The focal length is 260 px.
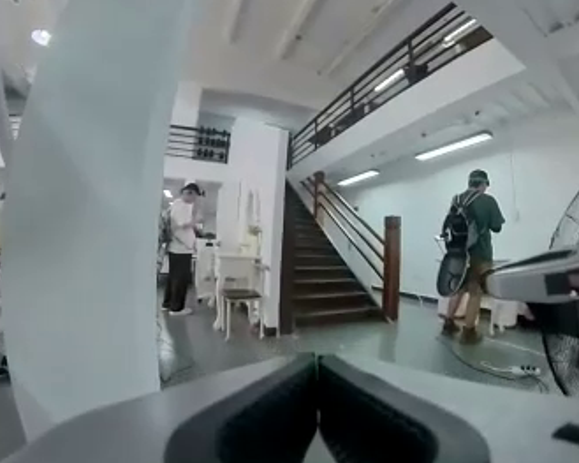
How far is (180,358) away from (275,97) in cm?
733.8

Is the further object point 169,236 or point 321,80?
point 321,80

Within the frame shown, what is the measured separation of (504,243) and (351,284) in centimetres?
225.1

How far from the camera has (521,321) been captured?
8.459 feet

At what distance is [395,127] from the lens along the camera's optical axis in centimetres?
338.1

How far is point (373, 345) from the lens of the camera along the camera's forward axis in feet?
7.618

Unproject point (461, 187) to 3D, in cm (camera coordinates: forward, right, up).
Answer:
(366.5, 271.2, 69.5)

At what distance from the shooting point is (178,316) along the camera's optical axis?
320.9 cm

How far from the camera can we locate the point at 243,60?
7134 mm

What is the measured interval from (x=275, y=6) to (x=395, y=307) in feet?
22.833

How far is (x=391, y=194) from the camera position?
5105 mm

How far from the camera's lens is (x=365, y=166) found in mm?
5223

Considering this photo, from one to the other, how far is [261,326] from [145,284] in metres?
2.328

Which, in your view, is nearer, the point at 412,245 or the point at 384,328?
the point at 384,328

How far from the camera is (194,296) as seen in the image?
14.608 ft

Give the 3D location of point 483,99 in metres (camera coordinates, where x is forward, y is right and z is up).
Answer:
(2.249, 2.058, 1.432)

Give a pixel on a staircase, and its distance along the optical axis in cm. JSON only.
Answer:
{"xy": [328, 275], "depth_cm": 379.2}

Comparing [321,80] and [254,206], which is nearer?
[254,206]
